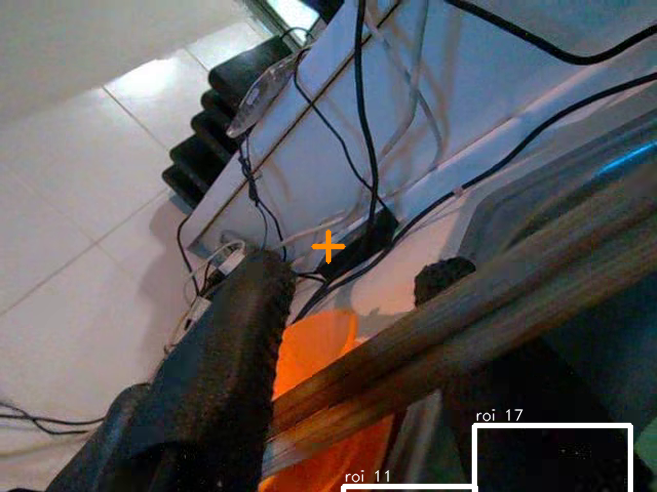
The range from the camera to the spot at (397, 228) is 0.53 m.
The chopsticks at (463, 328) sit 0.07 m from the camera.
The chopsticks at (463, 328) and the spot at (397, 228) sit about 0.47 m from each other.
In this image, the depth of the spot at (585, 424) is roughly 0.06 m.
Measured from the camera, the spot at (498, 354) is 0.07 m away.
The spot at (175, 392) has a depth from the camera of 0.06 m.
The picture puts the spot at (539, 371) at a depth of 0.07 m.
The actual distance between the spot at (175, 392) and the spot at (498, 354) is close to 0.05 m.
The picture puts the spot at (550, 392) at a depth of 0.07 m.
